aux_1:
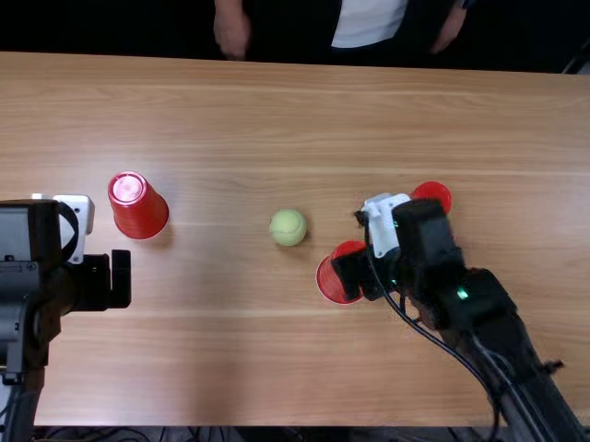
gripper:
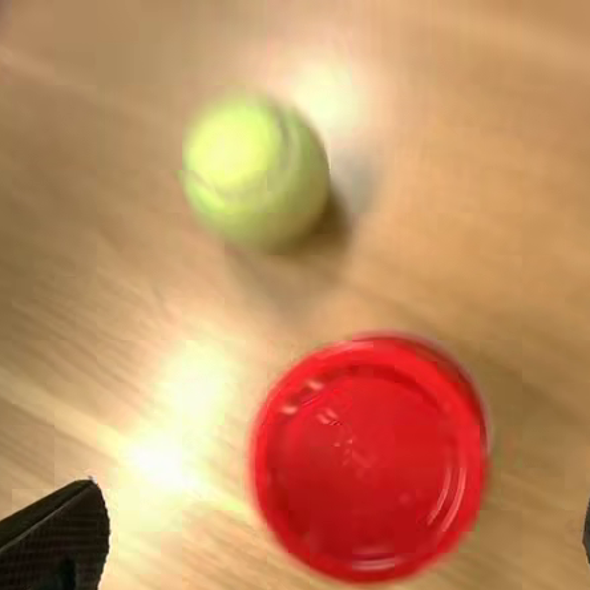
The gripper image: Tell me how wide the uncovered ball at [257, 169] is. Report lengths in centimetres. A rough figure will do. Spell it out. six centimetres
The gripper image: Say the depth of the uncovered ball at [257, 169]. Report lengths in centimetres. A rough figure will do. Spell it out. twenty centimetres
